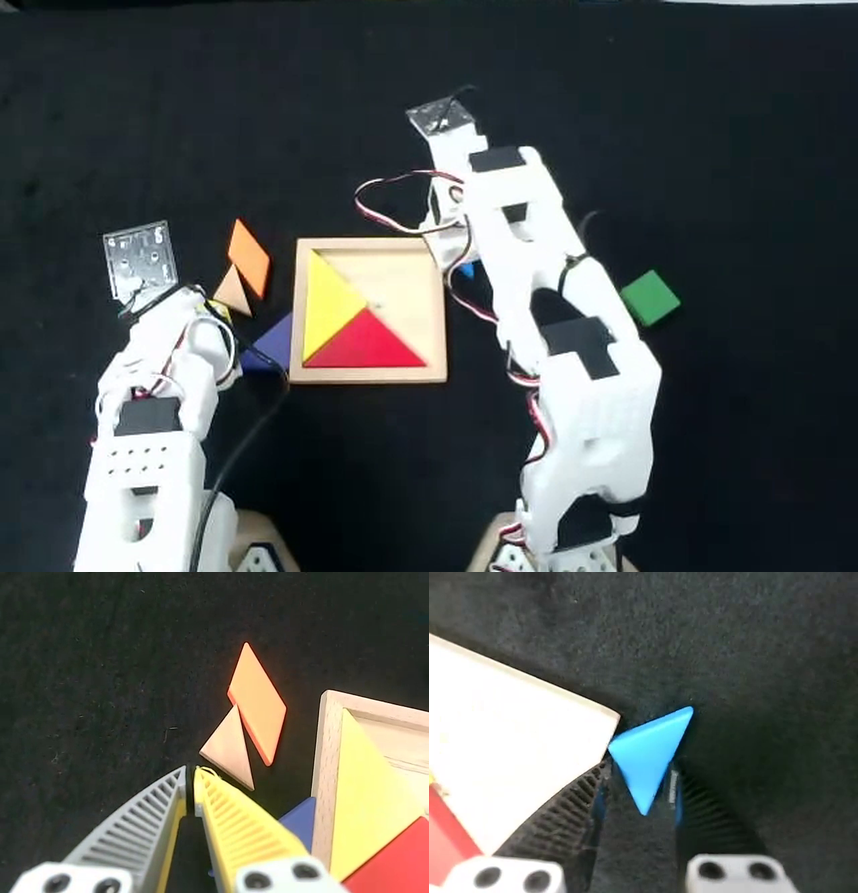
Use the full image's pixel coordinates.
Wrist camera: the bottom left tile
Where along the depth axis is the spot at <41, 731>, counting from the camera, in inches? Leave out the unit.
6.4

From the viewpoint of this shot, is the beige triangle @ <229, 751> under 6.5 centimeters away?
No

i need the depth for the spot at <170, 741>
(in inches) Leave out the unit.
6.6

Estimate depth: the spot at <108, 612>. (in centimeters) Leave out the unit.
19.0

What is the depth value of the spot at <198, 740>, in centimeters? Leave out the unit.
17.0

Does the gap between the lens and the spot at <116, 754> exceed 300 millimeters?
No

